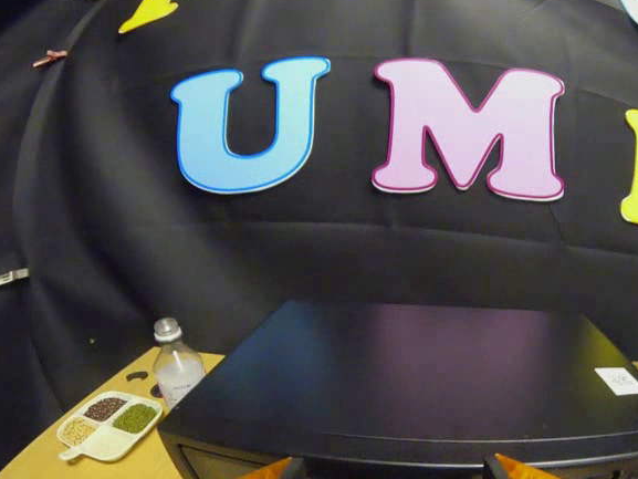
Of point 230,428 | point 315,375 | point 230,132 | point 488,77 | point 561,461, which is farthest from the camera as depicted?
point 230,132

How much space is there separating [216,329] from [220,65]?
634 millimetres

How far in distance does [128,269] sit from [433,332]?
0.72 m

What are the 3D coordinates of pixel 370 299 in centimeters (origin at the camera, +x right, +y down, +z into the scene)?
(9.6, 12.6, 65.8)

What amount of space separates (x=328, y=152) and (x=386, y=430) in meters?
0.56

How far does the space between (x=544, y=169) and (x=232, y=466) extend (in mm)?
672

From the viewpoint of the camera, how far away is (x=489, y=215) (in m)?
0.59

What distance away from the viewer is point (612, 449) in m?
0.10

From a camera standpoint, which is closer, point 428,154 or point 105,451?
point 105,451

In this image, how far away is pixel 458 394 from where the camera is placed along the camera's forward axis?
7.01 inches

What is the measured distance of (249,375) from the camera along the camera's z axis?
0.723 feet

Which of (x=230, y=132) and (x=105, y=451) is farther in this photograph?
(x=230, y=132)

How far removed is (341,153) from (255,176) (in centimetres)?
16.3

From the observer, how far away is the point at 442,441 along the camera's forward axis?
0.14 m

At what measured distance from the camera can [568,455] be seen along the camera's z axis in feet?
0.36

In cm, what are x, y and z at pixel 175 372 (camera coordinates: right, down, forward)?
(-15.3, 14.2, 32.6)

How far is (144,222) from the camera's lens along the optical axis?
0.72 m

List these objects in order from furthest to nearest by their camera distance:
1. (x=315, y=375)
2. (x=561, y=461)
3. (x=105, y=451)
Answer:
(x=105, y=451)
(x=315, y=375)
(x=561, y=461)

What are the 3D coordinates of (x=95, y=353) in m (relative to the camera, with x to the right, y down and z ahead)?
(-0.596, 0.282, 0.766)

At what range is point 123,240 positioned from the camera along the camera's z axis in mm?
739

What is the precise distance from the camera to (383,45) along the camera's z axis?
58.9 cm

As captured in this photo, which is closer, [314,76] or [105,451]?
[105,451]

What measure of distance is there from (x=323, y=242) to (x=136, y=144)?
49.4 cm
